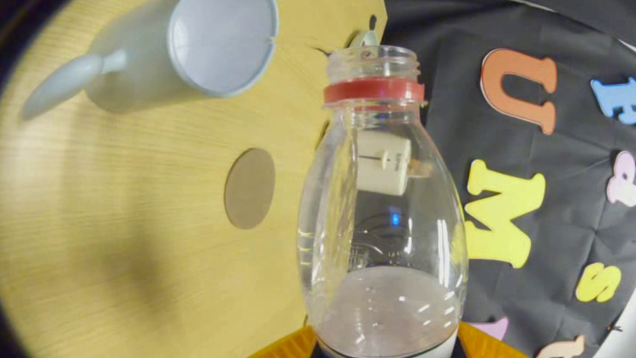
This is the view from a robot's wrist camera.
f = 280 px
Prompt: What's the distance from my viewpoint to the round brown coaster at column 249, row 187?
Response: Close to 362 millimeters.

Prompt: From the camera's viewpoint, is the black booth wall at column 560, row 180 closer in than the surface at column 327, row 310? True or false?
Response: false

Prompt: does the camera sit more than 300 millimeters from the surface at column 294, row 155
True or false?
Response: true

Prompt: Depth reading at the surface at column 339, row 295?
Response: 85 millimeters.

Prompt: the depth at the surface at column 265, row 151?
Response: It's roughly 387 millimeters from the lens.

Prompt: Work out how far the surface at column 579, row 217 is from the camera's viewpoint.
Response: Depth: 682 millimeters.

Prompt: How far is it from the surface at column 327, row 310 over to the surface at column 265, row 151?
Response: Estimated: 323 millimeters.

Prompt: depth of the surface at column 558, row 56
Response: Close to 701 millimeters.

